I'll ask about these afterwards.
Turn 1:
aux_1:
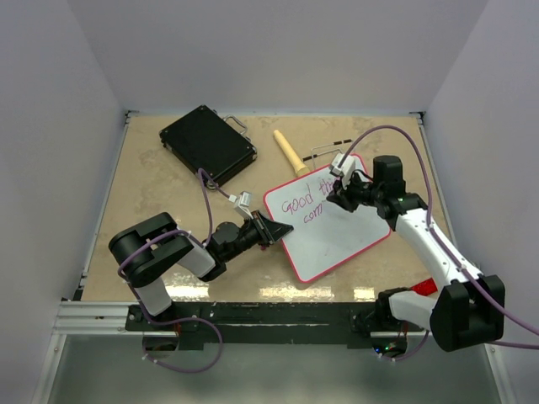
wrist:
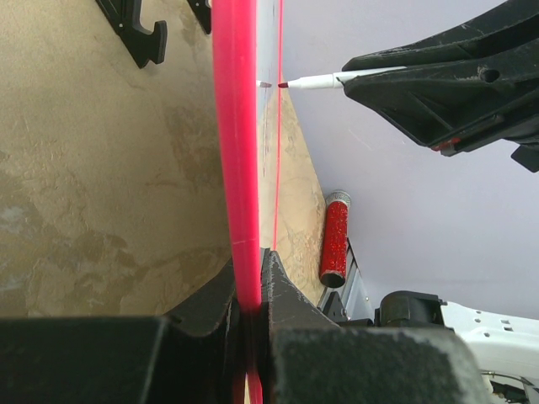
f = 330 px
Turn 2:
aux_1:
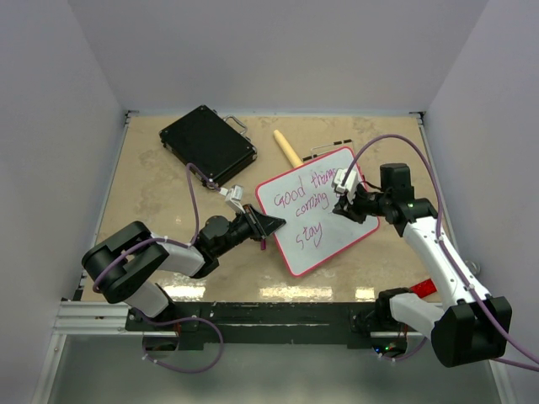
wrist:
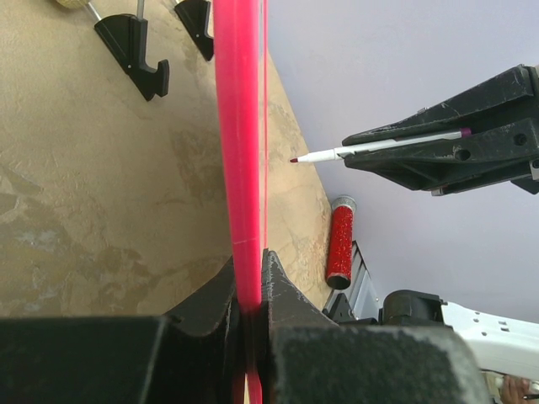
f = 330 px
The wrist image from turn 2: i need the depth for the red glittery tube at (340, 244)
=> 58.2 cm
